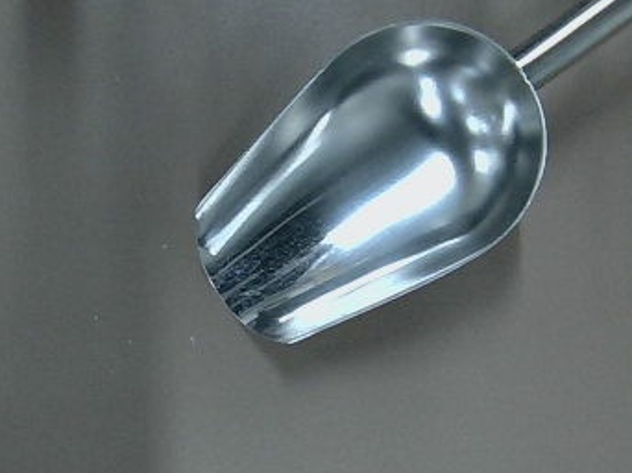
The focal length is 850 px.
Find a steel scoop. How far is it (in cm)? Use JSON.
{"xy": [401, 165], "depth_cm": 33.9}
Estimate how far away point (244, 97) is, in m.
0.372
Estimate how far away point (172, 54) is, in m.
0.373
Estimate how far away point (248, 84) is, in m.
0.372
